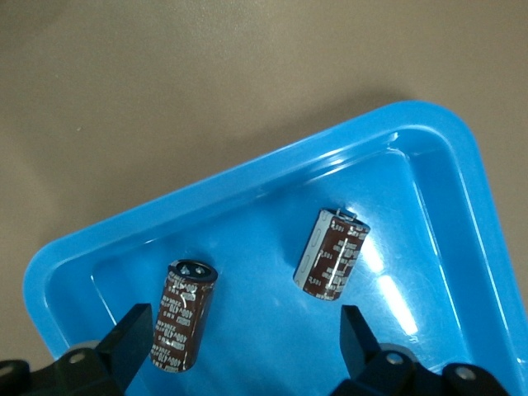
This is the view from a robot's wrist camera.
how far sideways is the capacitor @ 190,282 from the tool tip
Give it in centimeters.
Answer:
left: 3.2
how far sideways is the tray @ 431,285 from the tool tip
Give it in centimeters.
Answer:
right: 11.6
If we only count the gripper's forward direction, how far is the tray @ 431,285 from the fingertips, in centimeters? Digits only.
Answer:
4.0
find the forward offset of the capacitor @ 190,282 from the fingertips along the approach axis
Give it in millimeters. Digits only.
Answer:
15
